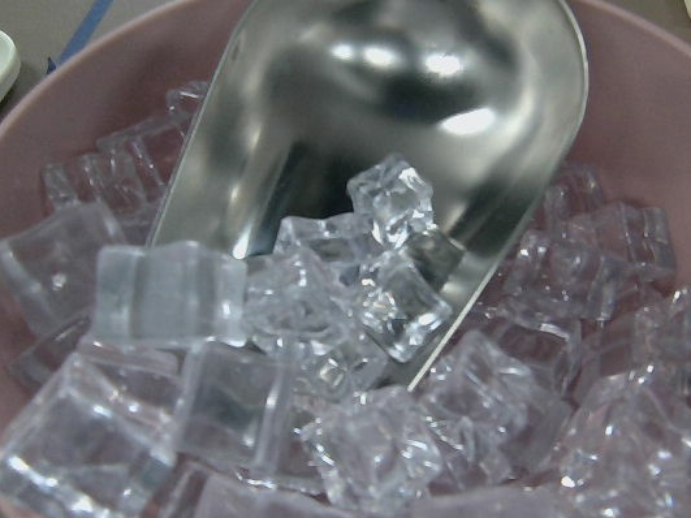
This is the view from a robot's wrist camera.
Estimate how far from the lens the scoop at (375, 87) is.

Around 0.206 m.

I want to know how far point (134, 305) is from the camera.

Around 0.153 m.

